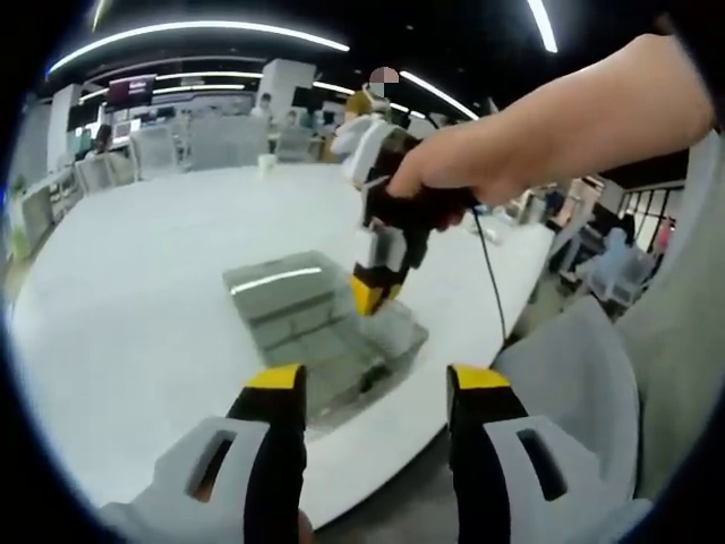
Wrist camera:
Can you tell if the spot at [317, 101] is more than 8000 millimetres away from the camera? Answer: No.
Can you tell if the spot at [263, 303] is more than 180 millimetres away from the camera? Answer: Yes.
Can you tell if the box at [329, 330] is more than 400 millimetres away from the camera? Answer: No.
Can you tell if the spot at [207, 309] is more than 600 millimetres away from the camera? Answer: No.
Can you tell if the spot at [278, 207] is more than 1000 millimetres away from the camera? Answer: No.
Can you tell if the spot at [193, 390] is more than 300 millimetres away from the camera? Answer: No.
